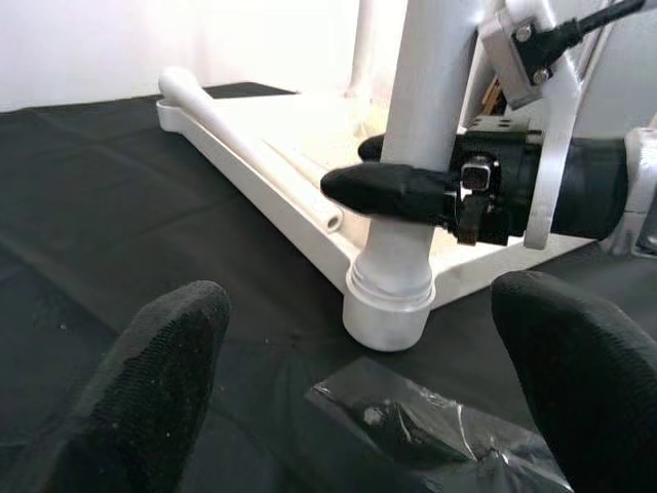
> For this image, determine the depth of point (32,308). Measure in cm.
It's about 27.2 cm away.
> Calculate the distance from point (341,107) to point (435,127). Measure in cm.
About 45.8 cm.
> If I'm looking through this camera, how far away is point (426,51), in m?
About 0.196 m.
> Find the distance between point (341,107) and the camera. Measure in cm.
Maybe 64.1 cm.
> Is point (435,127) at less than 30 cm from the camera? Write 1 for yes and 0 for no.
1
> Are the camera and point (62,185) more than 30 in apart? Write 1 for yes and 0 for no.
0
